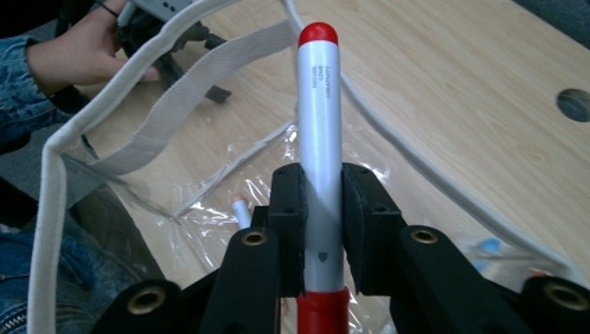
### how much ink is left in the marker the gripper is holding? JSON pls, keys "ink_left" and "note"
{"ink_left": null, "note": "can't tell from the photo"}

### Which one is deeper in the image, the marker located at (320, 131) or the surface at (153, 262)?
the surface at (153, 262)

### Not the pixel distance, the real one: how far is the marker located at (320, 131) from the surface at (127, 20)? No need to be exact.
29 centimetres

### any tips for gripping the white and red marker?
Grip the barrel gently, keep it upright

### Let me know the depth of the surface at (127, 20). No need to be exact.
30 centimetres

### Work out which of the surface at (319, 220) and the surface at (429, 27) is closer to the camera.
the surface at (319, 220)

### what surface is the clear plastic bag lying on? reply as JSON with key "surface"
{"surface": "light wood-grain tabletop"}

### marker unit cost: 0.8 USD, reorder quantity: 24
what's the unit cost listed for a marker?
0.8 USD

